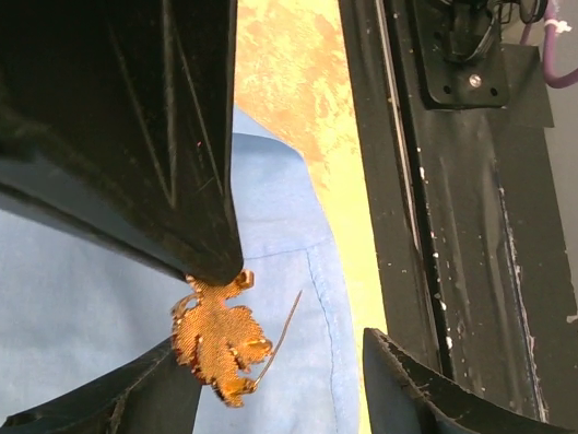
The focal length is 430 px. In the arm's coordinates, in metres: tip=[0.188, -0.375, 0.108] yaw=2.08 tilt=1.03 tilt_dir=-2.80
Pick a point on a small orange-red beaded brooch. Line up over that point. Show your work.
Small orange-red beaded brooch: at (217, 339)
Where the gripper would land: (246, 335)
Offset right in the image: about -0.025 m
Offset up in the image: about -0.001 m
Image right, in the arm's axes = (cos(yaw), sin(yaw)) = (cos(2.08), sin(2.08)) = (-0.487, 0.873)
Image up, in the arm's axes = (-sin(yaw), cos(yaw)) = (-0.873, -0.487)
Move = offset right * image right + offset up * image up = -0.025 * (-0.487, 0.873) + (-0.001) * (-0.873, -0.487) = (0.013, -0.021) m
New position = tip + move = (0.188, -0.375) + (0.013, -0.021) = (0.201, -0.396) m
Distance to move = sqrt(0.013^2 + (-0.021)^2) = 0.025 m
Lined up before the move (within 0.02 m)? 0.025 >= 0.02, so no
